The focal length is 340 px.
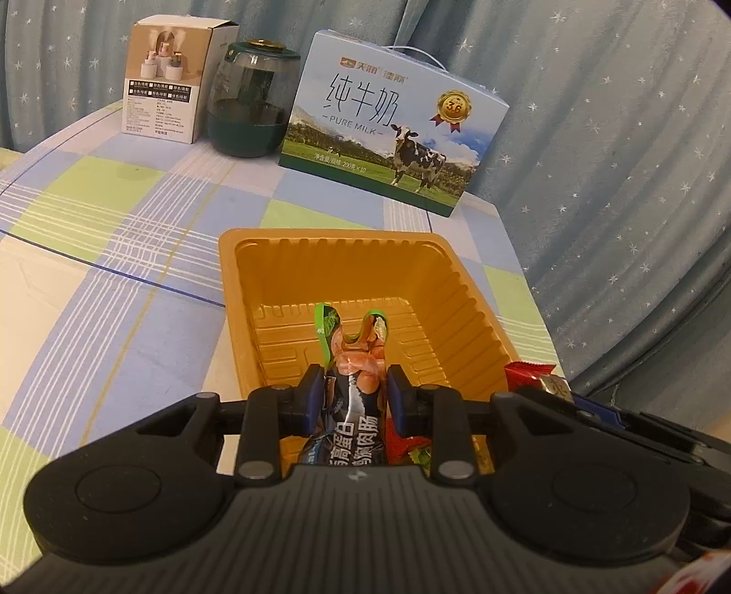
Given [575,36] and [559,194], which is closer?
[575,36]

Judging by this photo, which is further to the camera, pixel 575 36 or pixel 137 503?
pixel 575 36

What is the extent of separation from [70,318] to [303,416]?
0.25m

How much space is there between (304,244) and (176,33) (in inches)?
14.62

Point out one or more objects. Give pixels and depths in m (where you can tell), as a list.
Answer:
- orange plastic tray [452, 293]: 0.308 m
- milk carton box [393, 124]: 0.417 m
- dark green glass jar [251, 96]
- small white box [176, 87]: 0.370 m
- sausage snack pack [352, 361]: 0.146 m

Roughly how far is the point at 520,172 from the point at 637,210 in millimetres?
434

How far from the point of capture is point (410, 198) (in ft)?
1.63

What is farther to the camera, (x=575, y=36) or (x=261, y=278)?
(x=575, y=36)

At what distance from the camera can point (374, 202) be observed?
475 mm

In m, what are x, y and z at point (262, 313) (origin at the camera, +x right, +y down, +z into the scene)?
(-0.080, 0.020, 0.282)

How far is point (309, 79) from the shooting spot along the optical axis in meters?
0.38

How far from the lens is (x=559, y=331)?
100.7cm

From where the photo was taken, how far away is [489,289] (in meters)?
0.42

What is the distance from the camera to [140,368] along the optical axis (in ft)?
0.71

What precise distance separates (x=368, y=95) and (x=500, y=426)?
42.4cm

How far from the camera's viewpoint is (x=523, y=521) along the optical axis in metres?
0.04

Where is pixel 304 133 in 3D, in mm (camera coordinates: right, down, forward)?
(-71, -214, 429)

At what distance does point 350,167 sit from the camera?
1.525 ft
